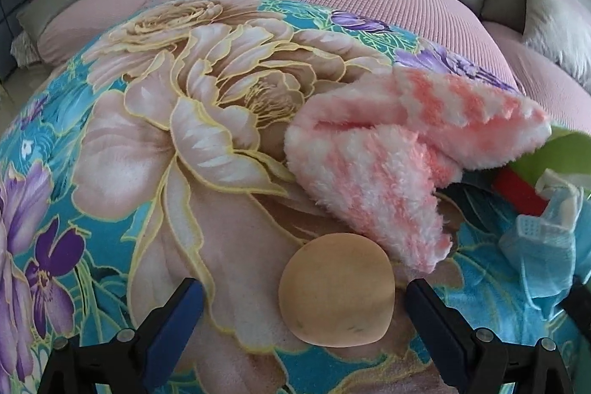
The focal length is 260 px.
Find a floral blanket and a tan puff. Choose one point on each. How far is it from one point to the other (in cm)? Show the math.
Floral blanket: pixel (143, 172), depth ≈ 13.1 cm
Tan puff: pixel (336, 291), depth ≈ 9.7 cm
Gap across the image ≈ 11.9 cm
Depth gap = 13.1 − 9.7 = 3.4 cm
Straight-line distance = √(gap across the image² + depth gap²) = √(11.9² + 3.4²) = 12.4 cm
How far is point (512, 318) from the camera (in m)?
0.10
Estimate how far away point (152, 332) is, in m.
0.07
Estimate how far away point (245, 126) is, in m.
0.15
